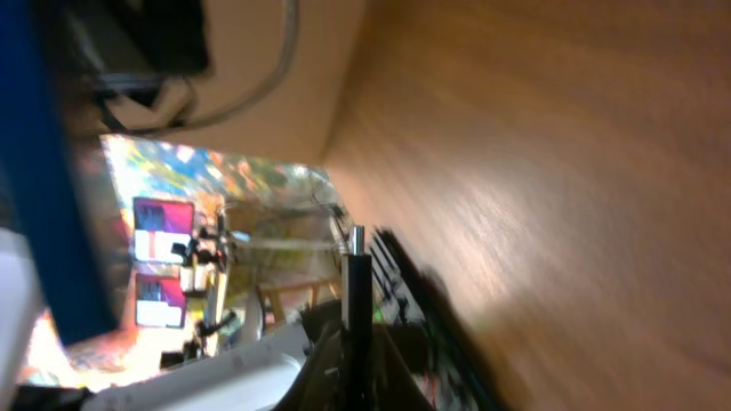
- I want to know how far point (708, 315) is from the camera. (Unit: millimeters) Reply in plain English.
- Around 228 mm.
- Depth of point (286, 380) from the viewer? (Unit: millimeters) Reply in plain English.
- Depth: 338 mm.
- Say the depth of point (611, 97). (Unit: millimeters) Reply in plain English.
- Roughly 291 mm.
- Does point (315, 125) lie beyond 1800 mm of the camera? Reply YES or NO.
- NO
- Distance of point (657, 184) from the lens? (Unit: millimeters) Reply in plain English.
- Its depth is about 258 mm.
- What distance is point (259, 64) from the camera at? (Unit: millimeters) Reply in plain English.
- 726 mm, roughly.
- What's the depth of point (214, 114) in this frame? (Unit: millimeters) Reply in plain English.
- I'd estimate 746 mm.
- Measure the straight-line distance from point (708, 315) to point (611, 97). (Unit: millimeters) Reply in plain English.
- My estimate is 167 mm.
